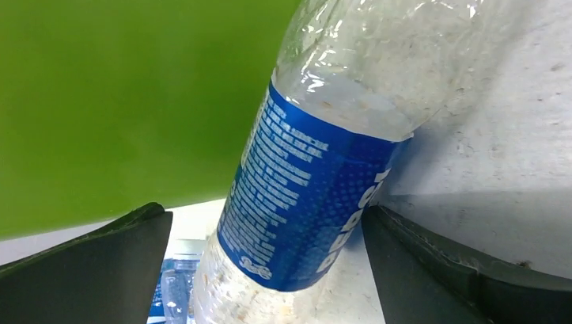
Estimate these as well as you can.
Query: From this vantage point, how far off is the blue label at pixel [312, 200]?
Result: 11.4 cm.
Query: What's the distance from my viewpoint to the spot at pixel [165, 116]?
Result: 16.5 cm.
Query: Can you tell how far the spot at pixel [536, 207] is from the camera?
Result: 10.1 cm.
